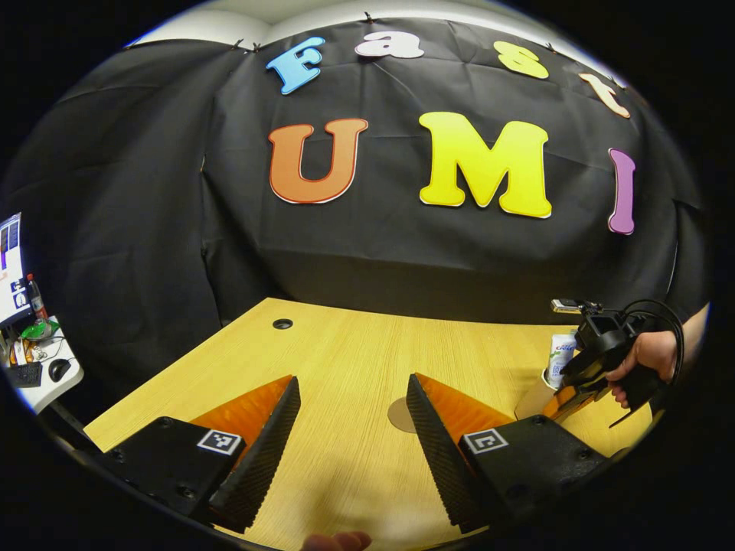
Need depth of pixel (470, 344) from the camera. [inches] 23
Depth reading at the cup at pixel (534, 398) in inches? 12
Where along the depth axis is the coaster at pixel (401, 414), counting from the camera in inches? 13
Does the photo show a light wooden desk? yes
